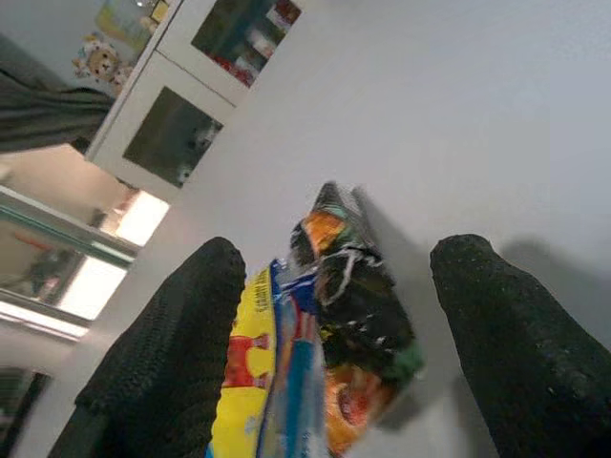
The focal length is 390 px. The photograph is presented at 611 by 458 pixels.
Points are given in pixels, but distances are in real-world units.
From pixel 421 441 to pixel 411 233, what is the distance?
0.079m

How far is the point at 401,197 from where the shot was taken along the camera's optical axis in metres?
0.178

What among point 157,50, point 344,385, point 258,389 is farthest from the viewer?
point 157,50

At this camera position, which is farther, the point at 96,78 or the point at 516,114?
the point at 96,78

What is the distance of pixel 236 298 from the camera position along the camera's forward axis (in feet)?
0.318

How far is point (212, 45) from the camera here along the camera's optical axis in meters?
0.925

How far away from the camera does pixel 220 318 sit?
0.083m

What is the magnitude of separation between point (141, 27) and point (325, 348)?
118.4 centimetres

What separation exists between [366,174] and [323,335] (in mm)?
108

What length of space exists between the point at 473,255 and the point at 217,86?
978 mm

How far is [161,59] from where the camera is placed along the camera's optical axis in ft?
2.972

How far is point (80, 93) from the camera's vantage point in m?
1.109

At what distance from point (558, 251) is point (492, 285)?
0.050 m

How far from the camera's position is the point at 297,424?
13.4 cm

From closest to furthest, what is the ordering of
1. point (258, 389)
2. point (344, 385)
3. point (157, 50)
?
1. point (344, 385)
2. point (258, 389)
3. point (157, 50)

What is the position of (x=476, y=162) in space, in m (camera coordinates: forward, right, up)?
(0.149, 0.065, 0.026)

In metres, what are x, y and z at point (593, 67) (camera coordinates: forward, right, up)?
(0.128, 0.095, 0.055)

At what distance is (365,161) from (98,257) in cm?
145.7

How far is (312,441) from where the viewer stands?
0.126 metres

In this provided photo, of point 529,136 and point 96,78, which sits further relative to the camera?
point 96,78

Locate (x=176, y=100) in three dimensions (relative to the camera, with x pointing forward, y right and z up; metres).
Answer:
(0.954, -0.325, 0.323)

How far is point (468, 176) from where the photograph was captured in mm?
149

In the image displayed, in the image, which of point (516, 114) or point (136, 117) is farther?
point (136, 117)
